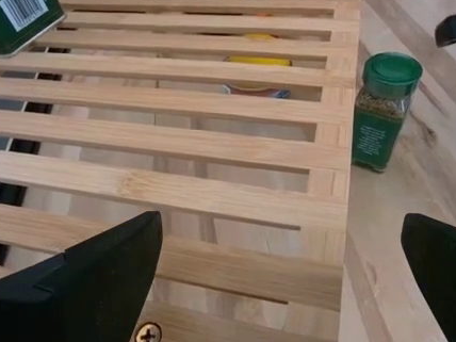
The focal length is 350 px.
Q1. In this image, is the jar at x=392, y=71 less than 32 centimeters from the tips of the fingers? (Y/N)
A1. Y.

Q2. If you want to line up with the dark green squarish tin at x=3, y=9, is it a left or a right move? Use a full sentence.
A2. Relative to my fingers, the dark green squarish tin at x=3, y=9 is on my left.

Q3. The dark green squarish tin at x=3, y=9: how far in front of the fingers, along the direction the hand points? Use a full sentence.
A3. In the gripper's forward direction, the gap from the tips to the dark green squarish tin at x=3, y=9 measures 13.6 centimeters.

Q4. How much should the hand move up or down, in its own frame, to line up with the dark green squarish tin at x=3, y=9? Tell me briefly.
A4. Move the gripper 7.8 centimeters up.

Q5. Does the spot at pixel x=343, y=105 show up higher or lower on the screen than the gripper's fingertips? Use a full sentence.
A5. The spot at pixel x=343, y=105 is higher in the camera image.

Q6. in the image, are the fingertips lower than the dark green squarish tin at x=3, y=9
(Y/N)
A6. Y.

